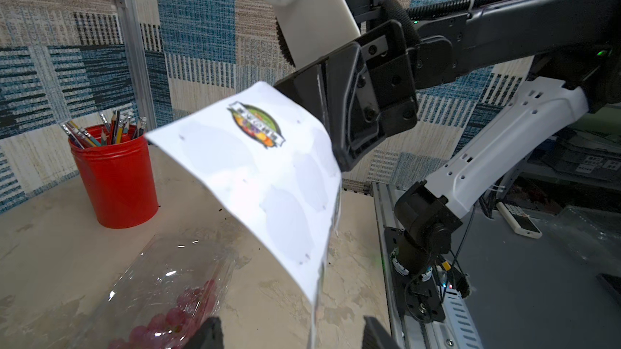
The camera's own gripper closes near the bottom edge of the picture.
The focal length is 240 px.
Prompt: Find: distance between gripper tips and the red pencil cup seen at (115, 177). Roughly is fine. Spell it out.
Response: forty-three centimetres

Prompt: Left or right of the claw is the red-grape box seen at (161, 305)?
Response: left

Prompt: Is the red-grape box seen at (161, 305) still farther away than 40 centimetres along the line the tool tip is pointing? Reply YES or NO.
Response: NO

